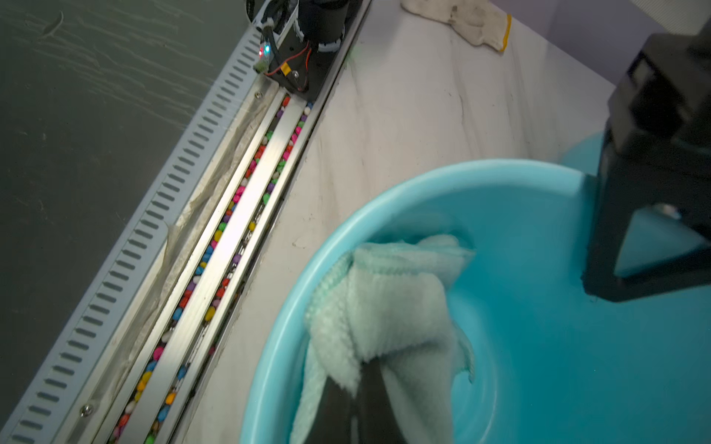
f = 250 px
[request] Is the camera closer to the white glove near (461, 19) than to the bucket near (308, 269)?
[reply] no
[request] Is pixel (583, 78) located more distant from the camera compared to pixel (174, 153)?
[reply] yes
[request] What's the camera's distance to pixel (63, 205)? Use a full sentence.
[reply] Pixel (63, 205) has a depth from the camera of 26.0 cm.
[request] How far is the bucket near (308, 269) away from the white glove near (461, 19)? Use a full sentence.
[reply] The straight-line distance between the bucket near (308, 269) and the white glove near (461, 19) is 53.9 cm.
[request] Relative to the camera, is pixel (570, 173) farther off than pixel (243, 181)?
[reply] no
